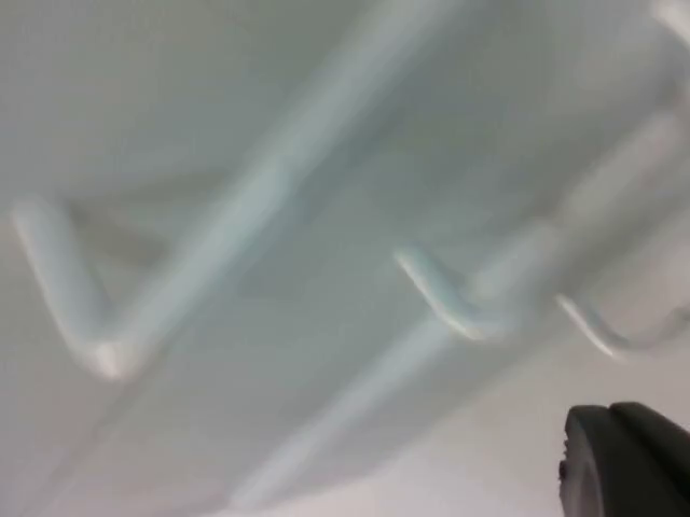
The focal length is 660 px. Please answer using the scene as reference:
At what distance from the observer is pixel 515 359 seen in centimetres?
26.6

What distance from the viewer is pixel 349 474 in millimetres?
305

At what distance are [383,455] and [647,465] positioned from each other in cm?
21.2

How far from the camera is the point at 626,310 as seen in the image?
24.0 centimetres

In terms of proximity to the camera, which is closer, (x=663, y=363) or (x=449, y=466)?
(x=663, y=363)

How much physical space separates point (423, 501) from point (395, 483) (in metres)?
0.016

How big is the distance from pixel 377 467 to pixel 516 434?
72 mm

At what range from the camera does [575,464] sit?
11.3 cm

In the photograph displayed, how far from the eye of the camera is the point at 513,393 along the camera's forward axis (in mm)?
266

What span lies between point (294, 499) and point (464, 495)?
0.099 meters

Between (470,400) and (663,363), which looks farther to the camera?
(470,400)

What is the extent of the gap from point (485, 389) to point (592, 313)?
54mm

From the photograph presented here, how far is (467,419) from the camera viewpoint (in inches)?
10.98

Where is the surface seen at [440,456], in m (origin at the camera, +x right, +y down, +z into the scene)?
(0.039, 0.080, 0.286)

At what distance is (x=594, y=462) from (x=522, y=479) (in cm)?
17.6

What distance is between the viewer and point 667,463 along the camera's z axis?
0.097m

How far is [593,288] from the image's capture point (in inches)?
9.67

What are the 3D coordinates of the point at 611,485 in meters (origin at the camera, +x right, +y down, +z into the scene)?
(0.035, 0.029, 0.090)

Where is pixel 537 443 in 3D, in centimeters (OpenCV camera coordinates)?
(7.3, 6.7, 25.9)

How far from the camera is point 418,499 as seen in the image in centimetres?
29.2
